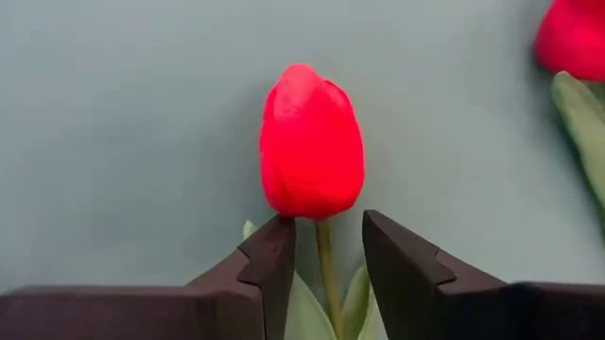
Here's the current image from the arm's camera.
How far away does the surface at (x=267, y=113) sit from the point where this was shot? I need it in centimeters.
I'd estimate 9.1 centimeters.
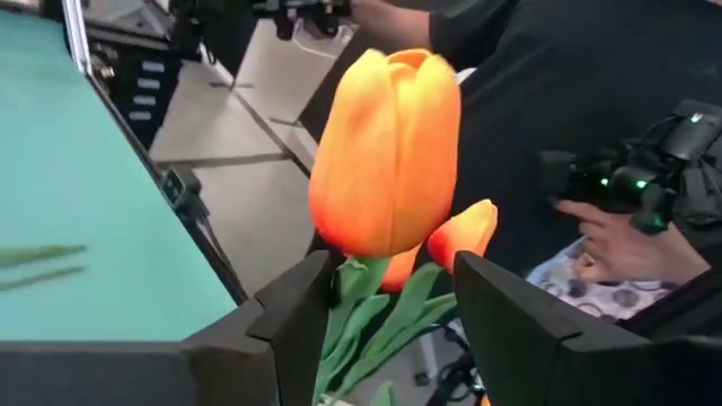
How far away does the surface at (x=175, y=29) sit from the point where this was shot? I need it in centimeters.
I'd estimate 79.3 centimeters.
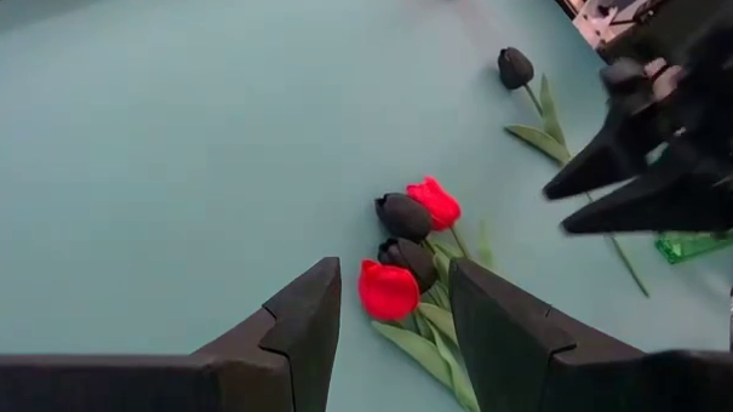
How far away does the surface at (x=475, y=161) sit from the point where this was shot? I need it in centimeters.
I'd estimate 38.8 centimeters.
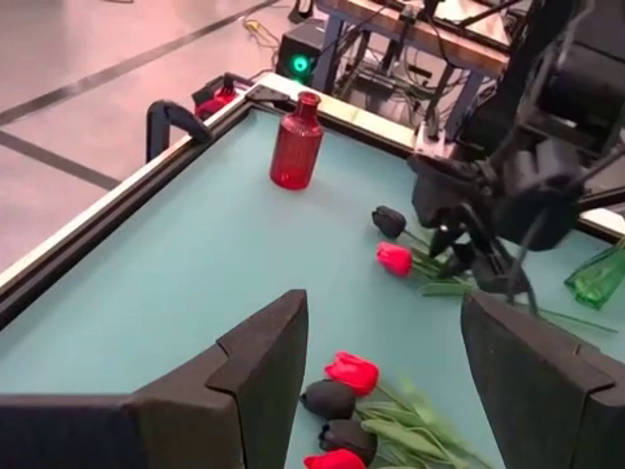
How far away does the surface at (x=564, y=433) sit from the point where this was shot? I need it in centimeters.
I'd estimate 6.1 centimeters.
